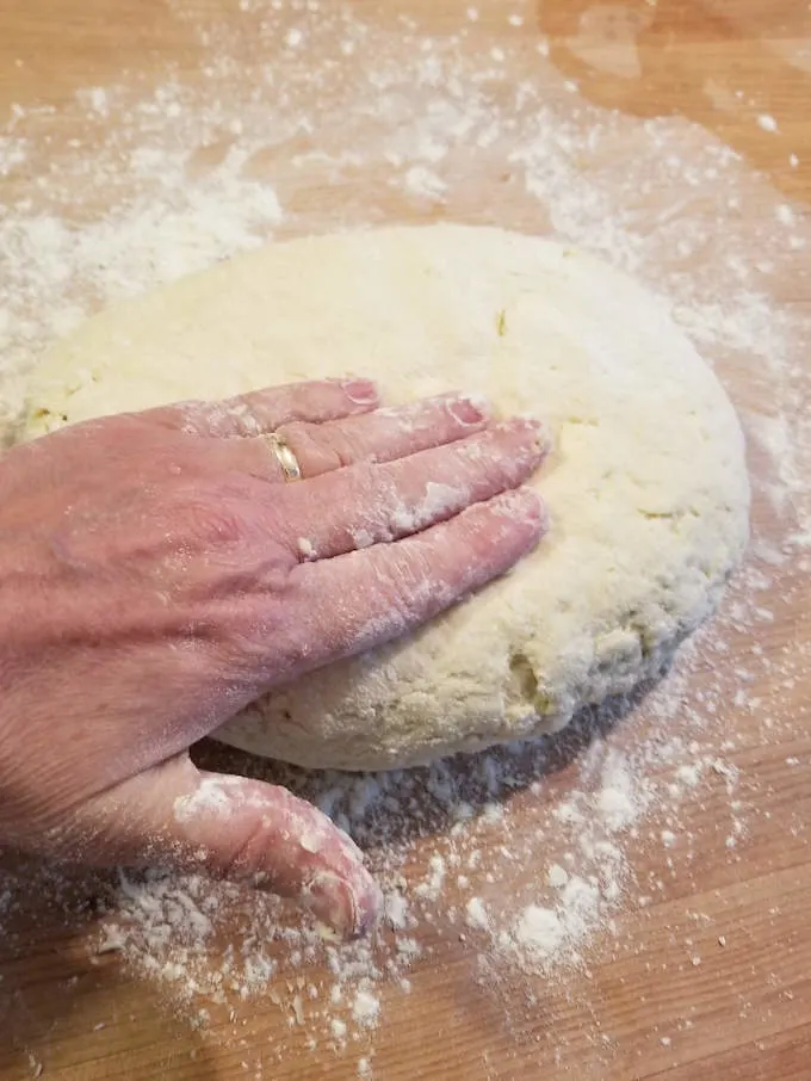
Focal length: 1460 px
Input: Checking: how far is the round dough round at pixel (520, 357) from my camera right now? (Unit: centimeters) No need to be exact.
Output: approx. 45 cm
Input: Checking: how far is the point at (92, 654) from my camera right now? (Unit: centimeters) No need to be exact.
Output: approx. 38 cm
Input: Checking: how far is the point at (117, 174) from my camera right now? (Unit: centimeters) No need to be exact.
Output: approx. 55 cm
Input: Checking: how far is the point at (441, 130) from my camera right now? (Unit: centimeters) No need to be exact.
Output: approx. 58 cm
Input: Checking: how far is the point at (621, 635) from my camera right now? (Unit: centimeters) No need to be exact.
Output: approx. 44 cm
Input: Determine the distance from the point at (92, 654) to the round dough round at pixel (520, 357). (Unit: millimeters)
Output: approx. 160 mm
